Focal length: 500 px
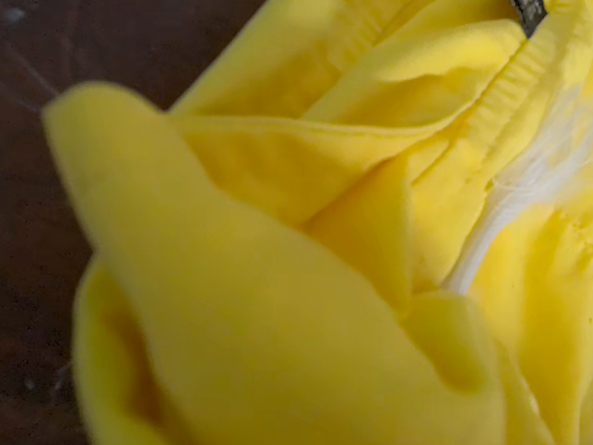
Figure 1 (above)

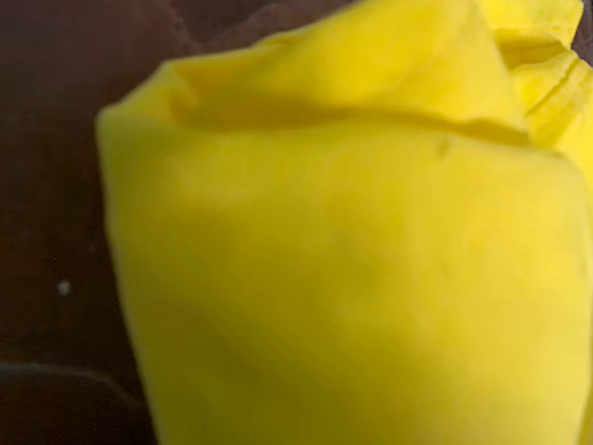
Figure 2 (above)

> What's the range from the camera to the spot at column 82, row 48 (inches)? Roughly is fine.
Maybe 3 inches.
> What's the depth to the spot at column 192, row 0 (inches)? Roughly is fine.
The spot at column 192, row 0 sits about 4 inches away.
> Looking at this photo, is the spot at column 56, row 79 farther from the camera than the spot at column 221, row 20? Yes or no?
no
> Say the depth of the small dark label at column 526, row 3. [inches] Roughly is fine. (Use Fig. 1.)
I'd say 5 inches.
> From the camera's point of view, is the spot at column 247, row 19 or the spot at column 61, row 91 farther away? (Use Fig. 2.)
The spot at column 247, row 19 is deeper.
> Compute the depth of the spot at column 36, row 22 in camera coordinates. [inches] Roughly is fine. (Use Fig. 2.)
It's about 3 inches away.
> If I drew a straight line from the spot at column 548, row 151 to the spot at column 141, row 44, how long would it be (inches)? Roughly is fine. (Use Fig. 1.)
Roughly 4 inches.
